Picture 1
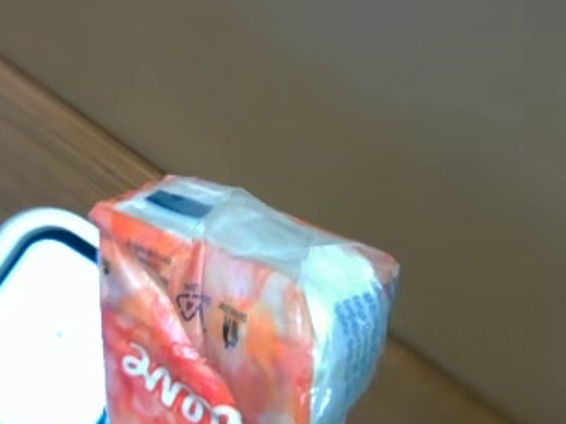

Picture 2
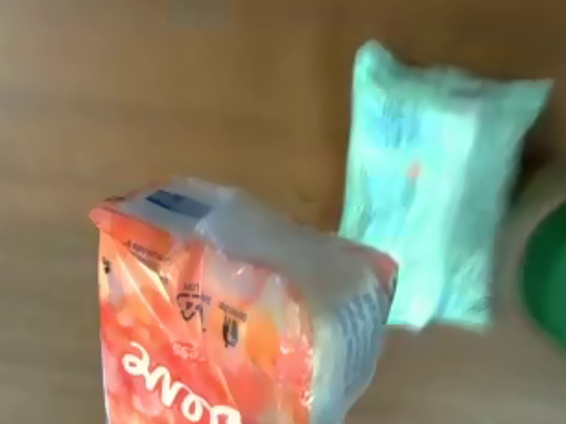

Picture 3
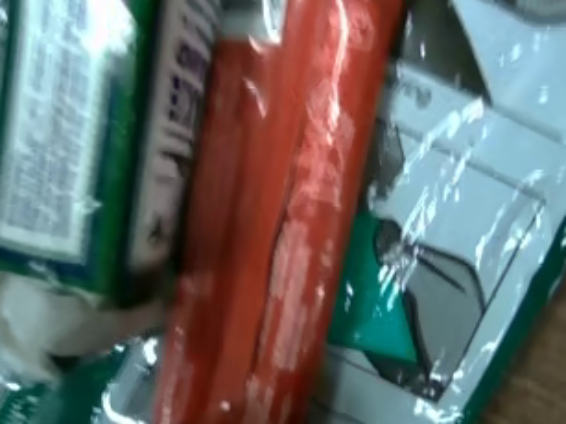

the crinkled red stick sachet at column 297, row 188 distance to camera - 9.6 cm
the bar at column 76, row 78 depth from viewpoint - 8.3 cm
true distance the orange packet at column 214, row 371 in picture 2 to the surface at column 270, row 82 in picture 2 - 20.2 cm
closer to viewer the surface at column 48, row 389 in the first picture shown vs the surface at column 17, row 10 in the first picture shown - the surface at column 48, row 389 in the first picture shown
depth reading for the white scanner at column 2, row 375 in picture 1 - 23.7 cm
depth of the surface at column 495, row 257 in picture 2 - 27.4 cm
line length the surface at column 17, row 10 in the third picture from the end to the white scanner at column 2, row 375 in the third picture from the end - 19.7 cm
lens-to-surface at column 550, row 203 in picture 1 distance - 27.6 cm
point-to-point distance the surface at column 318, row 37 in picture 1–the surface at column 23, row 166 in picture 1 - 18.9 cm
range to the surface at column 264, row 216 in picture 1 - 10.7 cm
